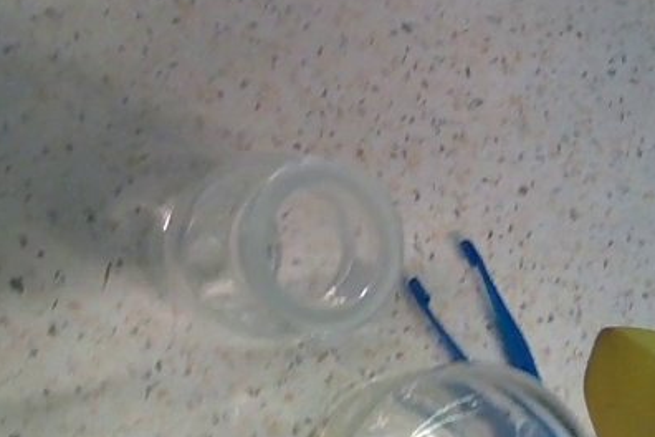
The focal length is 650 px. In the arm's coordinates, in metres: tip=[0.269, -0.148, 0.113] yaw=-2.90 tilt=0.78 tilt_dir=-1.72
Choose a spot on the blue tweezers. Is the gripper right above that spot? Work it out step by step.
Blue tweezers: pixel (498, 305)
Spot straight below the gripper: (144, 318)
Error right in the image ≈ 0.118 m
Error up in the image ≈ 0.003 m
Image right, in the arm's axes = (cos(yaw), sin(yaw)) = (cos(-2.90), sin(-2.90)) = (-0.971, -0.239)
Image up, in the arm's axes = (-sin(yaw), cos(yaw)) = (0.239, -0.971)
Move = error right × image right + error up × image up = 0.118 × (-0.971, -0.239) + 0.003 × (0.239, -0.971) = (-0.114, -0.031) m
Goal = tip + move = (0.269, -0.148) + (-0.114, -0.031) = (0.155, -0.179) m
Distance to move = √((-0.114)² + (-0.031)²) = 0.118 m
Lined up (within 0.02 m)? 0.118 ≥ 0.02, so no
